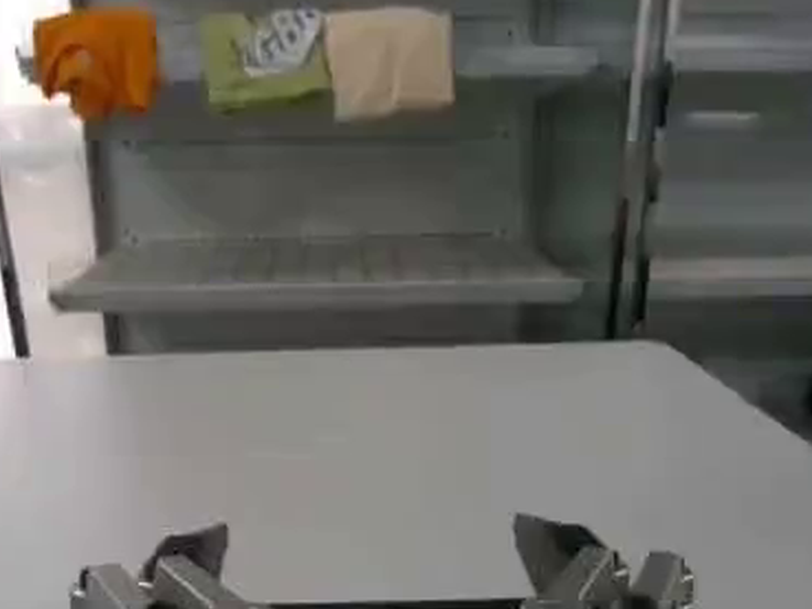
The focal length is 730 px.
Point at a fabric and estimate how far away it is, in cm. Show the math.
Pixel: (386, 45)
Edge pixels: (330, 67), (452, 56)
Size in pixels = sqrt((452 - 330)^2 + (67 - 56)^2) = 122 px
True size ≈ 18.9 cm
Distance from the camera = focal length * true size / size in pixels = 730 * 18.9 / 122 = 113.1 cm
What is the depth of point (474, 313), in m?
1.593
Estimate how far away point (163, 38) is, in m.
1.129
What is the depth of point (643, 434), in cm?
52.3
